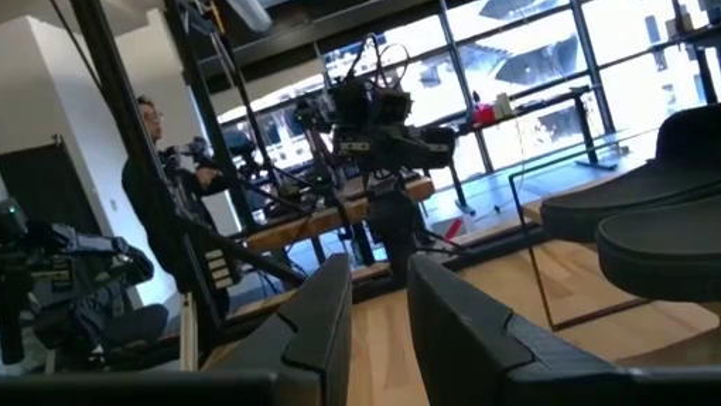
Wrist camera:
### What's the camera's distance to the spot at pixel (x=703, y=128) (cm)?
33.2 centimetres

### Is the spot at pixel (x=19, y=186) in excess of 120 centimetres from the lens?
yes

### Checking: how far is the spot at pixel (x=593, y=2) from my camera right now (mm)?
3889 millimetres

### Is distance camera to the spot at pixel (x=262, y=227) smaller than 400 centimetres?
yes

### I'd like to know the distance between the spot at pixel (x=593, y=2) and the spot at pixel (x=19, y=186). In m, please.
4.659 metres

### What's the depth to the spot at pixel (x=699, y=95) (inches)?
148.5 inches

